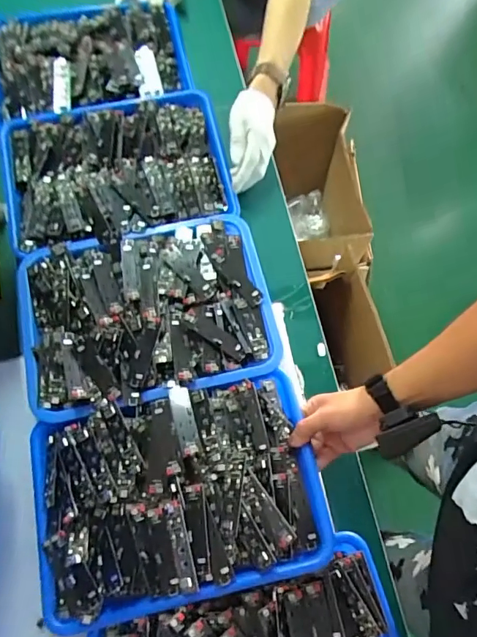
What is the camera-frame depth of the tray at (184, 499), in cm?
52.8
